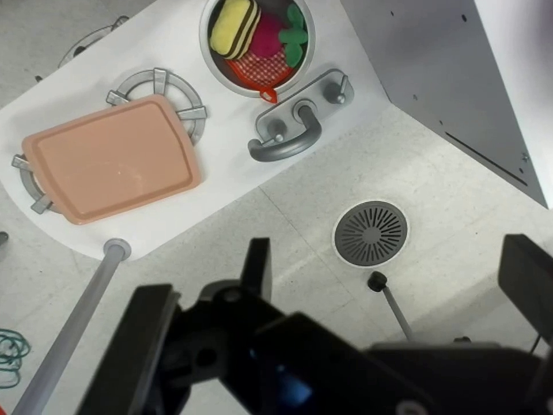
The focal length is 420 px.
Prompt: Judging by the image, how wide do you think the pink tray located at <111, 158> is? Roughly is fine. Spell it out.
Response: fifteen centimetres

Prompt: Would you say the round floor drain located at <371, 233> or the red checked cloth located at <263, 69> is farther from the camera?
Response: the round floor drain

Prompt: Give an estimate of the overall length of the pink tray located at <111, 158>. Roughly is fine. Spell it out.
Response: twenty-three centimetres

